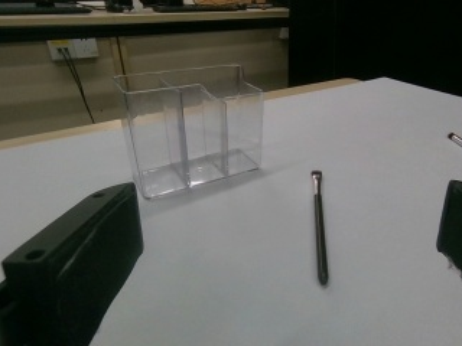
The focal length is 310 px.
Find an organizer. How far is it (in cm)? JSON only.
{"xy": [194, 107], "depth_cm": 27.1}
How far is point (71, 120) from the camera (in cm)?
136.7
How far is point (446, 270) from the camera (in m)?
0.225
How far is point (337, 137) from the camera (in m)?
0.424
